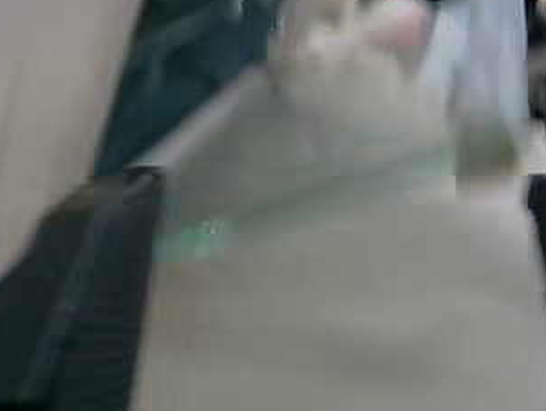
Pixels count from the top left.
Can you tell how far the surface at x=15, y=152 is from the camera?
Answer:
Around 20 centimeters.
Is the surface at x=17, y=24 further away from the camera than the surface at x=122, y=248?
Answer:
yes
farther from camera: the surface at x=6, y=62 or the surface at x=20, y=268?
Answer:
The surface at x=6, y=62 is farther.
